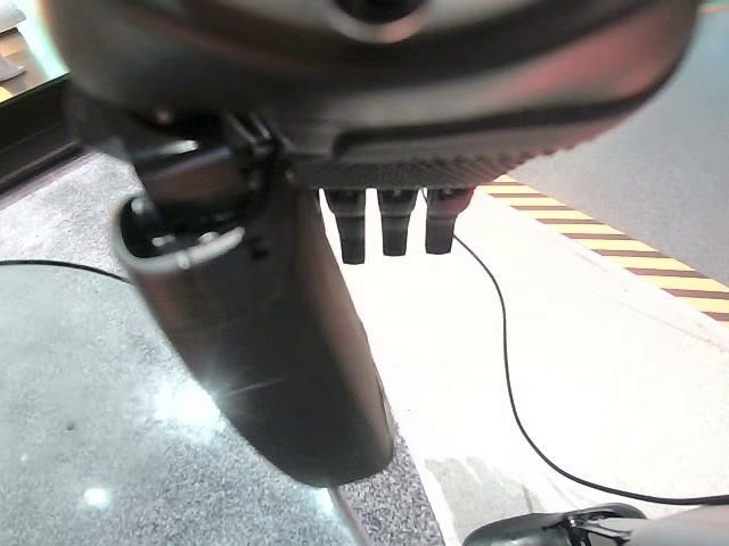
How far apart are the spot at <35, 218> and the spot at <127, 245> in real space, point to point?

978 mm

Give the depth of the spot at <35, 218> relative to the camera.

759 mm

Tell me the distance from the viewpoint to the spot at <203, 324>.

72 mm

